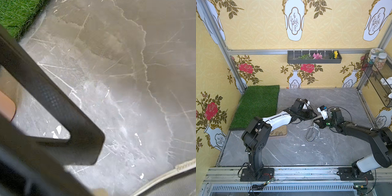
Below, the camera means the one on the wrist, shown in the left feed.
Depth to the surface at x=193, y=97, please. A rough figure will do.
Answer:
19 cm
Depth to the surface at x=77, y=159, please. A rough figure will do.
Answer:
10 cm
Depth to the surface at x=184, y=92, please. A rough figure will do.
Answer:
19 cm
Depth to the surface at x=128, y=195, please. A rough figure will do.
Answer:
18 cm
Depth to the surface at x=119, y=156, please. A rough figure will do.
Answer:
20 cm
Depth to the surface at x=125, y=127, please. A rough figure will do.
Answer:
20 cm
